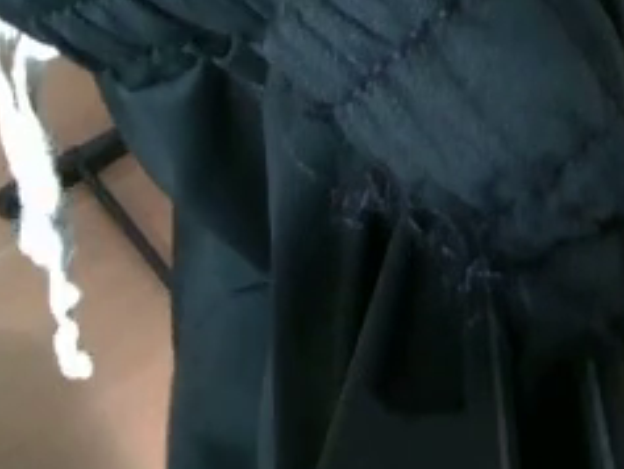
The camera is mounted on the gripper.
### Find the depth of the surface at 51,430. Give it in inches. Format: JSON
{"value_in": 43.8}

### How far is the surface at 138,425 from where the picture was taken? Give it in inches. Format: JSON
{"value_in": 44.8}

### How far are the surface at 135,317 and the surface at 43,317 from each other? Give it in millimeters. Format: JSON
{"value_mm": 112}

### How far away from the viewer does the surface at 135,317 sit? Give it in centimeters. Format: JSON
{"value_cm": 118.3}

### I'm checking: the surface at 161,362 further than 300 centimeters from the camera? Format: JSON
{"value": false}

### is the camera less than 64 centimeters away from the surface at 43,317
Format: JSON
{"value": false}

